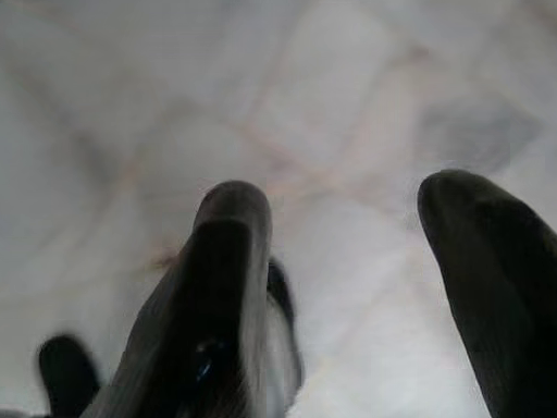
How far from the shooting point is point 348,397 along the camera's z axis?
2.043ft

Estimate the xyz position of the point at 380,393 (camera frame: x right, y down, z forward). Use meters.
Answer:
(0.144, 0.259, 0.622)

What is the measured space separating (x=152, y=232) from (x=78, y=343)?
0.600 feet

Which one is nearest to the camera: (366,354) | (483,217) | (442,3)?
(483,217)

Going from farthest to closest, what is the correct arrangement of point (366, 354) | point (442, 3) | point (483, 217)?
point (442, 3) → point (366, 354) → point (483, 217)

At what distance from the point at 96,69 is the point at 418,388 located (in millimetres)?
727

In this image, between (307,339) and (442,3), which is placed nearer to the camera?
(307,339)

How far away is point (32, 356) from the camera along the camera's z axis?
0.636 metres

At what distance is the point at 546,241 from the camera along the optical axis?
65 millimetres

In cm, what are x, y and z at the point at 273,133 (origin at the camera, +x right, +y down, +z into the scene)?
(-0.7, -11.0, 63.6)

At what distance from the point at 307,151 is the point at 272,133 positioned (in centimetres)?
5.7

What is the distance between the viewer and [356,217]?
0.629 metres

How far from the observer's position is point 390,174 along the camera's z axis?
0.630 metres

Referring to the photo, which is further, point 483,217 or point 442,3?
point 442,3

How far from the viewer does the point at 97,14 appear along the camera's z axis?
801mm

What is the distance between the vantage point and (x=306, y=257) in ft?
2.065

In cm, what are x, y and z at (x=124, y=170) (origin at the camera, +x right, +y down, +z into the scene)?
(-22.6, -5.7, 66.0)

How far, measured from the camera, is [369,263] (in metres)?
0.627

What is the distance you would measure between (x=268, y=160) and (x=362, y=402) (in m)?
0.366

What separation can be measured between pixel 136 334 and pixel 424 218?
0.207ft

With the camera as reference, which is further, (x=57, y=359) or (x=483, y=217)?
(x=57, y=359)

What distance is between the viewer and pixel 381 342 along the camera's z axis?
0.623 meters

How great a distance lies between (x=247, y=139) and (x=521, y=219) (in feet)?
1.912
